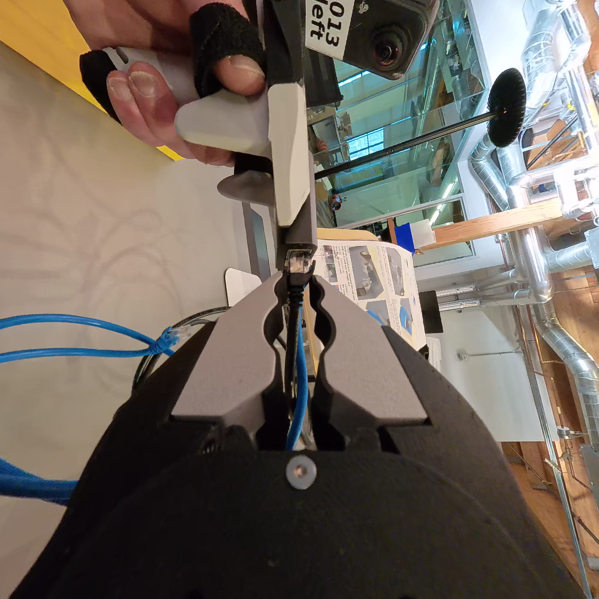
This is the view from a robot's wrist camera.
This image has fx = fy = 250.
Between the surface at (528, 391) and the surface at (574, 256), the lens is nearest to the surface at (574, 256).
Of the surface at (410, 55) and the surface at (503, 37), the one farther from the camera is the surface at (503, 37).
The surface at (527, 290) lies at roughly 2.74 metres from the camera.
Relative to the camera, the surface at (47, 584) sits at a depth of 0.04 metres.
